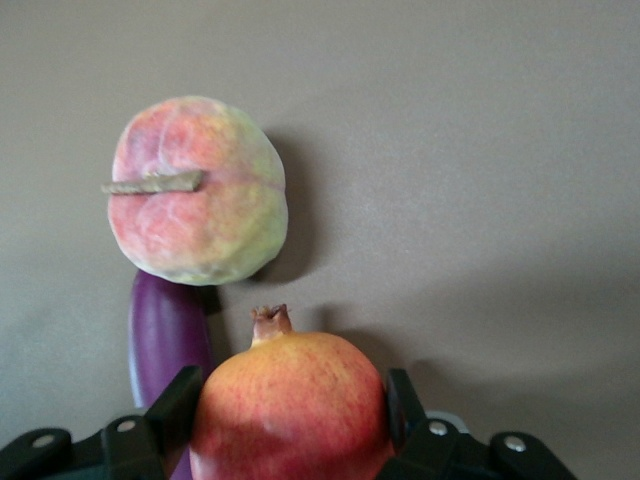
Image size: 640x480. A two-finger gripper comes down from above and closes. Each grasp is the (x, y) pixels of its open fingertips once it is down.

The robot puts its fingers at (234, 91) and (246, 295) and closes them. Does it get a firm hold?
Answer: Yes

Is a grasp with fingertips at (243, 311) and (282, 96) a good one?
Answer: No

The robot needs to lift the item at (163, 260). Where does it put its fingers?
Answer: [[191, 295], [228, 92]]

